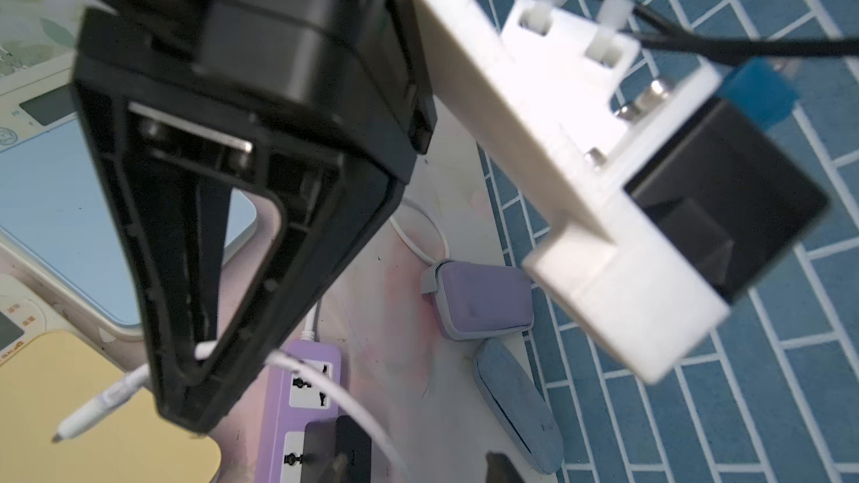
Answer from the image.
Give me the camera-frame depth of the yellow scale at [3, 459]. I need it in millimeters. About 193 millimeters
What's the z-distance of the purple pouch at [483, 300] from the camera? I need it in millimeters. About 455 millimeters
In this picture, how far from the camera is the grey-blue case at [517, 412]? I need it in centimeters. About 44 centimeters
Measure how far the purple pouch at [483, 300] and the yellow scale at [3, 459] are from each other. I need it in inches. About 16 inches
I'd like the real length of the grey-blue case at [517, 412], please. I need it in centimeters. About 16 centimeters
